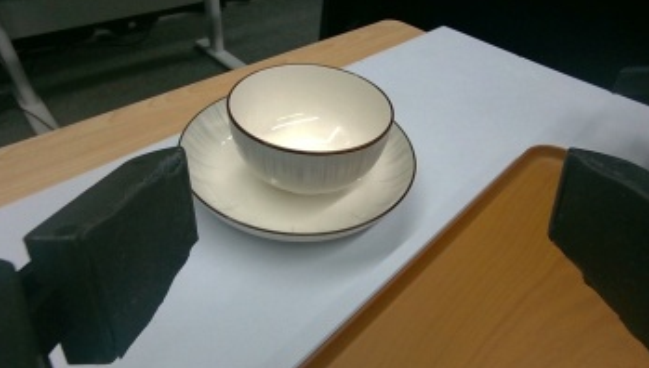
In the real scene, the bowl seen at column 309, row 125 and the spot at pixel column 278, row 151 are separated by 11.1 cm, point to point.
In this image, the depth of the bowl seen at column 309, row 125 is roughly 34.9 cm.
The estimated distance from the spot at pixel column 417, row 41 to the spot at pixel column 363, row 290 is 42.4 cm.
